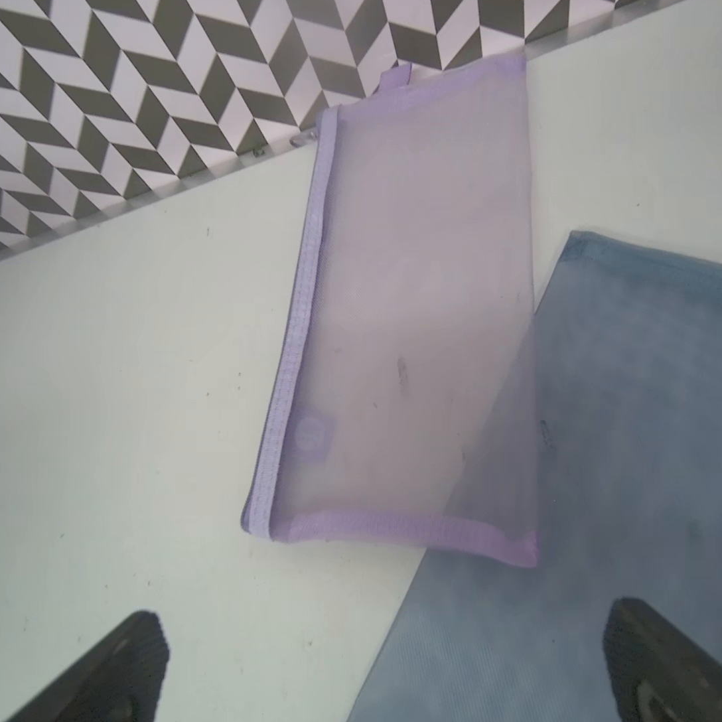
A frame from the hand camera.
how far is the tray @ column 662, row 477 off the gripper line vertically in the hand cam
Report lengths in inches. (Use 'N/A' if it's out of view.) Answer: N/A
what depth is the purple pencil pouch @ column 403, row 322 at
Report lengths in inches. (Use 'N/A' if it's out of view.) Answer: 8.1 inches
